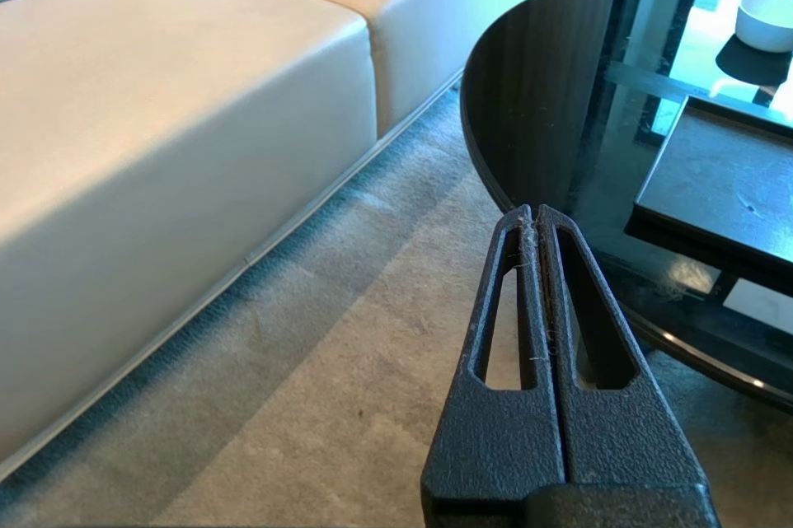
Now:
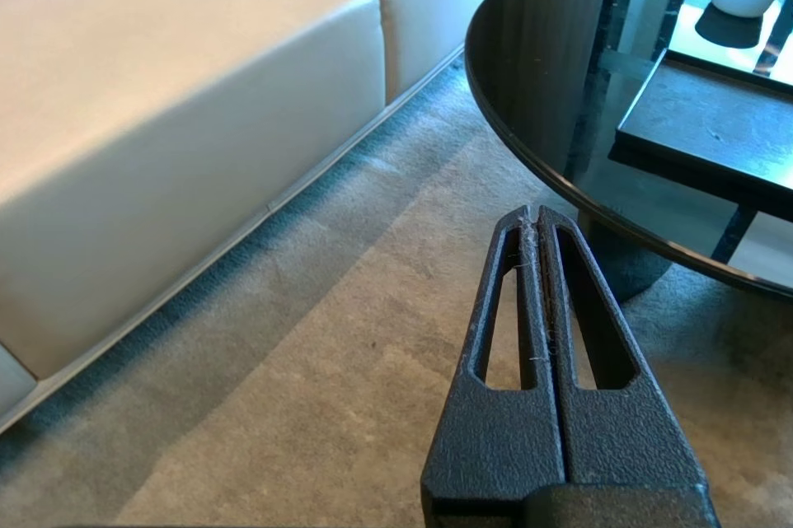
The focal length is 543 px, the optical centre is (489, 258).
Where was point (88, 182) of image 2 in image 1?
[20, 263]
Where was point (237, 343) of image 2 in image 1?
[210, 411]
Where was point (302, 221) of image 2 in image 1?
[287, 266]
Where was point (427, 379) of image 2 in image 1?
[418, 454]
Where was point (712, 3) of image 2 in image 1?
[736, 36]
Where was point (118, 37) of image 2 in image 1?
[68, 83]
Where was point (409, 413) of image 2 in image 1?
[398, 496]
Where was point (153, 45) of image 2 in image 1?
[108, 93]
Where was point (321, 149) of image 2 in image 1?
[305, 192]
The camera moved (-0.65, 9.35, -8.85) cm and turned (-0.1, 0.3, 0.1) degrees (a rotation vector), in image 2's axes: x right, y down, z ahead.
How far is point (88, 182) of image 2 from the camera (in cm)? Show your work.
Same point in image 1: (20, 263)
Lens distortion: small
With the camera's turn undone = (20, 263) rotated by (0.1, -0.3, -0.1) degrees = (15, 263)
Parallax in y = 263 - 182 = 81 px
Pixels from centre = 263 - 258 = 5 px
Depth = (focal length * move down - pixels from centre * move ahead) / parallax = (543 * 9.35 - 5 * (-8.85)) / 81 = (5077.05 - (-44.25)) / 81 = 5121.3 / 81 = 63.2 cm
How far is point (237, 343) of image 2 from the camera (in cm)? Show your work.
Same point in image 1: (210, 411)
Lens distortion: small
With the camera's turn undone = (210, 411) rotated by (0.1, -0.3, -0.1) degrees = (207, 411)
Parallax in y = 411 - 343 = 68 px
Pixels from centre = 411 - 258 = 153 px
Depth = (focal length * move down - pixels from centre * move ahead) / parallax = (543 * 9.35 - 153 * (-8.85)) / 68 = (5077.05 - (-1354.05)) / 68 = 6431.1 / 68 = 94.6 cm
